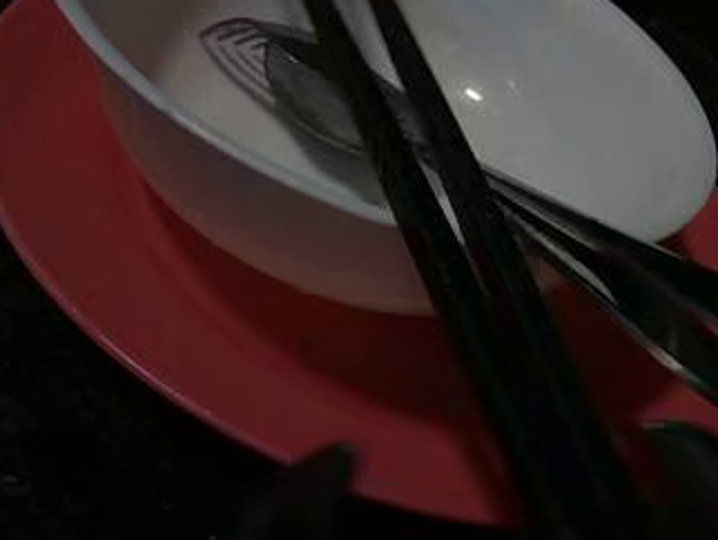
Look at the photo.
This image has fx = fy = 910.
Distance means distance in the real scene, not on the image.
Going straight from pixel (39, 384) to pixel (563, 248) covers 106 millimetres.
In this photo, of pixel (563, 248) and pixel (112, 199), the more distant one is pixel (112, 199).
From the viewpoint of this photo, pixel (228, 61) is 235 millimetres away.
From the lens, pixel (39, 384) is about 184 millimetres away.
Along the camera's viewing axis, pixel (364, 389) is 186 millimetres out.
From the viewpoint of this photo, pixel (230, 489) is 178 millimetres away.
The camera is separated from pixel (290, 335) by 192 millimetres.
